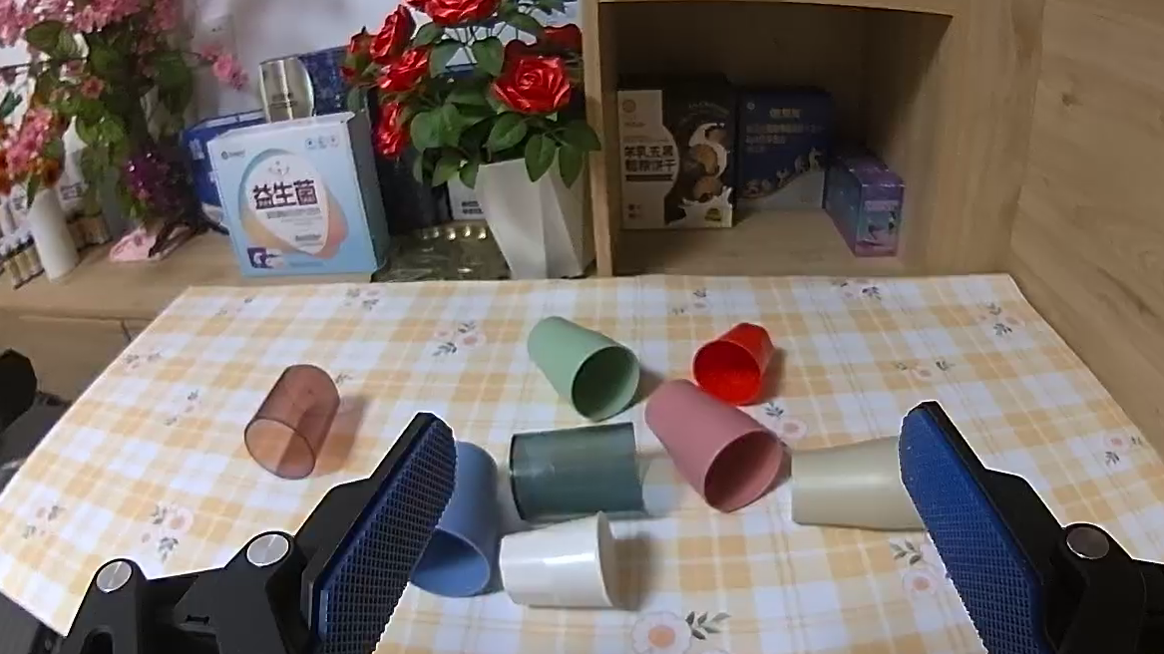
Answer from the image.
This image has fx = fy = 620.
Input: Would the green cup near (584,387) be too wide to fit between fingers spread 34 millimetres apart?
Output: Yes.
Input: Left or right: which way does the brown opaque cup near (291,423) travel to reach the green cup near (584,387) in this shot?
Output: right
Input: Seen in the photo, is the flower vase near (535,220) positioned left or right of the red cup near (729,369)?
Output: left
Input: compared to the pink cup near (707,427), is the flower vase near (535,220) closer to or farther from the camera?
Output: farther
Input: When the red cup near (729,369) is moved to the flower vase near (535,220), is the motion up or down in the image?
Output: up
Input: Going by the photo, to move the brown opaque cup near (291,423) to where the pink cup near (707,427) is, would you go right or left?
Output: right
